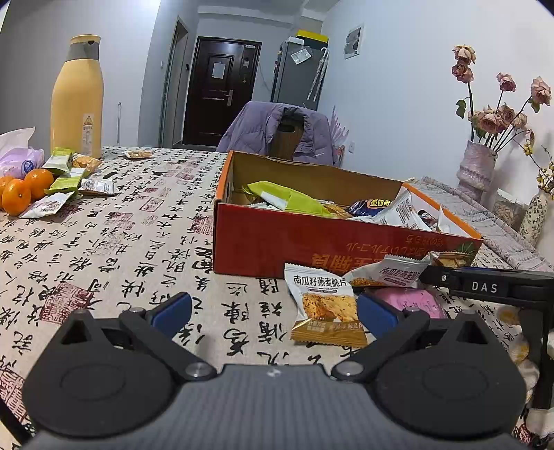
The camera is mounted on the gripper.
From the camera's point of view, which is nearer: pixel (348, 266) or pixel (210, 133)?
A. pixel (210, 133)
B. pixel (348, 266)
Answer: B
I'd like the distance from the camera to pixel (131, 411).
A. 8.0 cm
B. 3.8 cm
Answer: B
Estimate the camera's range to pixel (195, 242).
A. 57.7 cm
B. 27.4 cm
Answer: B
Which of these two is further from the camera: pixel (120, 253), pixel (97, 339)?
A. pixel (120, 253)
B. pixel (97, 339)
Answer: A
Does pixel (421, 53) lie beyond 200 cm of the camera?
A. Yes
B. No
Answer: B
